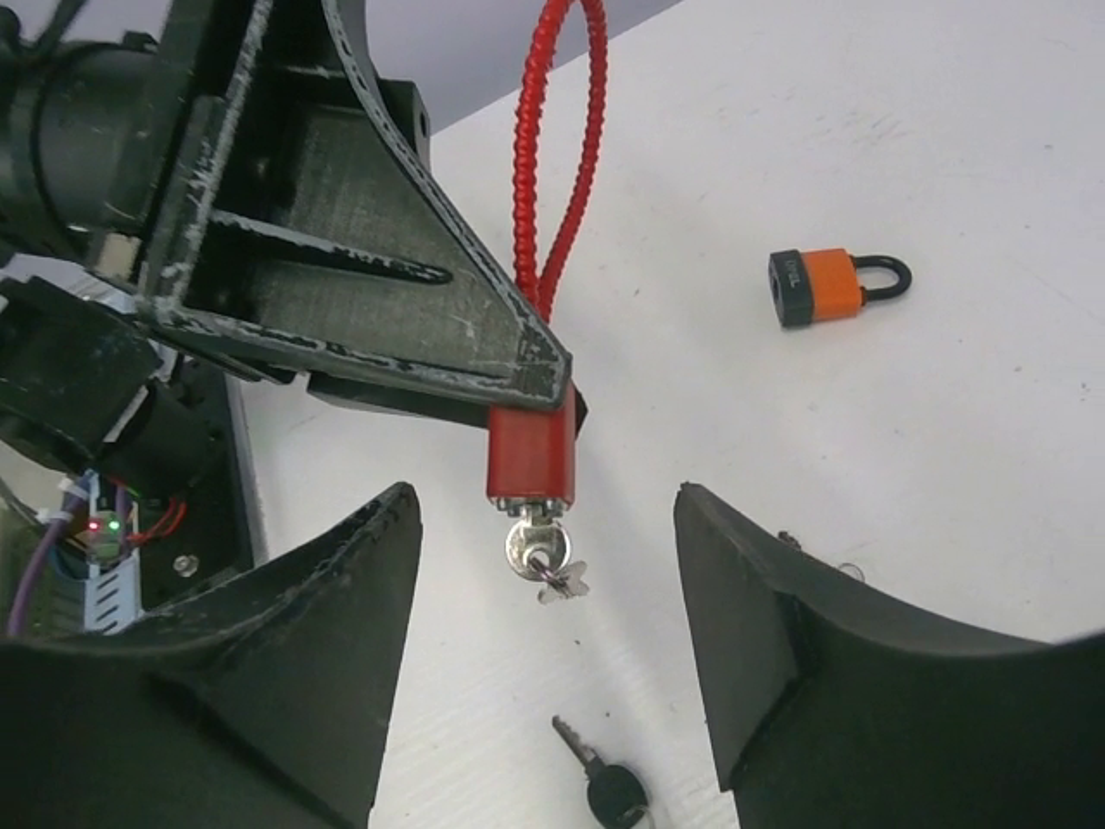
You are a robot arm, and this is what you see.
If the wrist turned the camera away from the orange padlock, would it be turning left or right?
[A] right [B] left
B
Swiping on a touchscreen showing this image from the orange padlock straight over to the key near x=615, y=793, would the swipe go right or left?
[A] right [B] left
B
